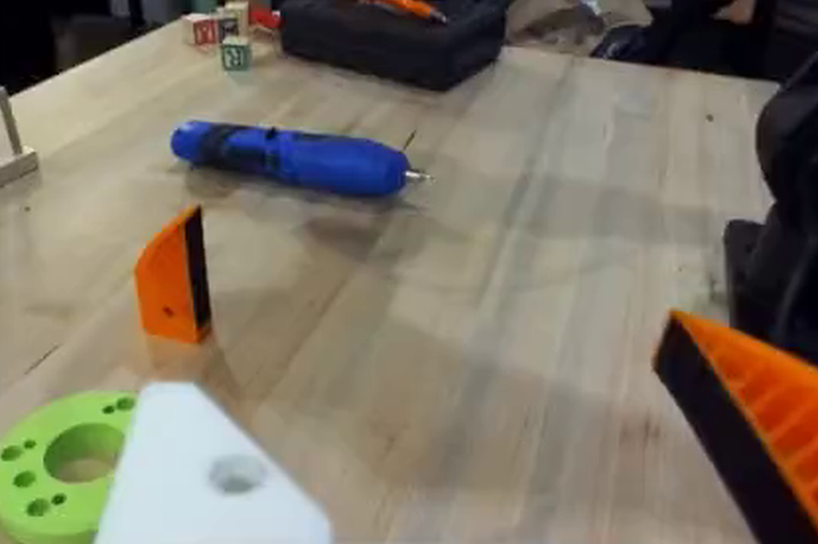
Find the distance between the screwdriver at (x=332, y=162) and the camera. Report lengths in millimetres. About 573 mm from the camera.
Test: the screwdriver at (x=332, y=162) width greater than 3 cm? Yes.
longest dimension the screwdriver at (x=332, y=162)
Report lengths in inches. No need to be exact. It measures roughly 9 in.
